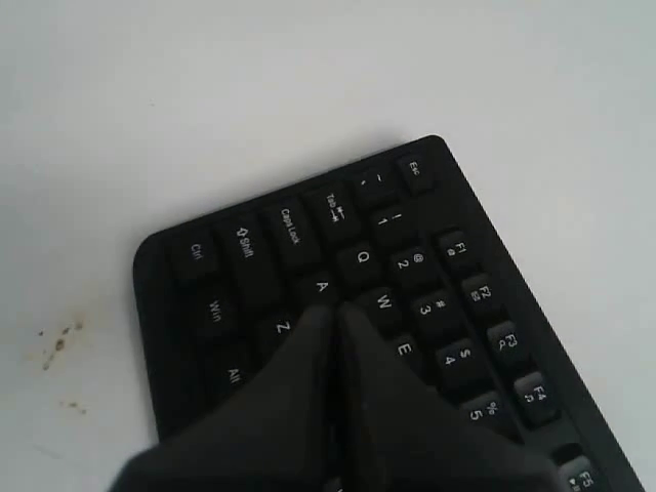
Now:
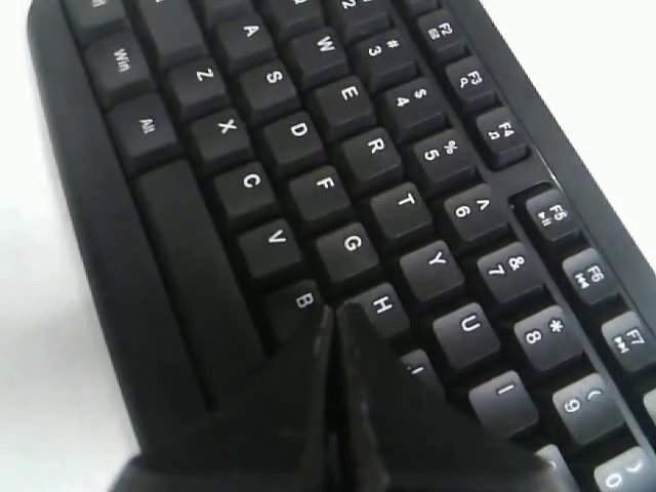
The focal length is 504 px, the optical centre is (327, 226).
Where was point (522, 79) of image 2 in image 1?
[551, 339]
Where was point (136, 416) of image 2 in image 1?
out of view
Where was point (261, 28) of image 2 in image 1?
[331, 284]
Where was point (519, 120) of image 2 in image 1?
[549, 380]
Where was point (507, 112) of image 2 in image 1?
[540, 374]
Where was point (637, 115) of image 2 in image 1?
[650, 360]
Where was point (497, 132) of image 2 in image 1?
[531, 393]
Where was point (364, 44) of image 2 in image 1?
[416, 302]
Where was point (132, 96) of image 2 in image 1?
[223, 342]
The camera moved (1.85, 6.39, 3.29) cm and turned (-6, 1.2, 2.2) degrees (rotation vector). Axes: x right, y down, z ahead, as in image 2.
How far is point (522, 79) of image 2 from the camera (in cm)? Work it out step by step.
In image 1: (551, 339)
Lens distortion: small
With the camera's turn undone = (551, 339) rotated by (6, -1.2, -2.2) degrees = (538, 276)
Disparity in y = 276 - 79 = 197 px
Pixels from centre = 276 - 226 = 50 px
Depth = (focal length * move down - pixels from centre * move ahead) / disparity = (504 * 6.39 - 50 * 3.29) / 197 = (3220.56 - 164.5) / 197 = 3056.06 / 197 = 15.5 cm
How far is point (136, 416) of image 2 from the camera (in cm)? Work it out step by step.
In image 1: out of view, so can't triangulate
Depth by eye ≈ 13.2 cm
